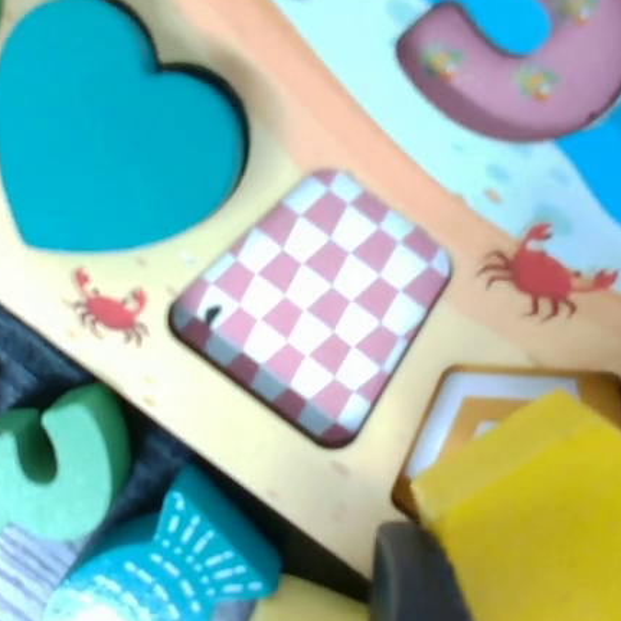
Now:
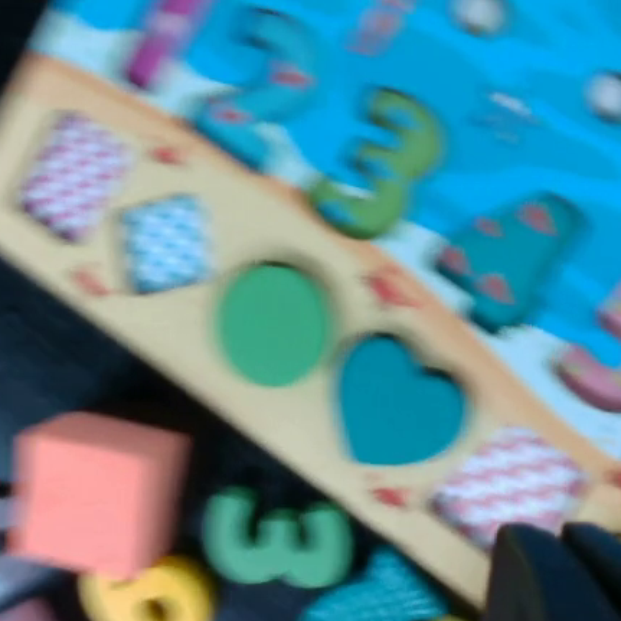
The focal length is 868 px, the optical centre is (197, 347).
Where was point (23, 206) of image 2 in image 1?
out of view
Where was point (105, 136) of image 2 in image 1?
out of view
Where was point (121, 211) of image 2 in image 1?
out of view
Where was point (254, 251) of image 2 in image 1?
out of view
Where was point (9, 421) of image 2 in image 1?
out of view
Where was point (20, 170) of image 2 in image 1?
out of view
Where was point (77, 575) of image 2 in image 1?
out of view
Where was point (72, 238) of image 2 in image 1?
out of view
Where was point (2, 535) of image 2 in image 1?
out of view
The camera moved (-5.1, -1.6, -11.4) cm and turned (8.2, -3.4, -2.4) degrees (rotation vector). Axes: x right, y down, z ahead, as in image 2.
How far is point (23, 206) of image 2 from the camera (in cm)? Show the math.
In image 1: out of view, so can't triangulate
Estimated depth ≈ 27.2 cm
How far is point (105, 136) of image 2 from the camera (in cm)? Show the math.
In image 1: out of view, so can't triangulate
Estimated depth ≈ 26.2 cm
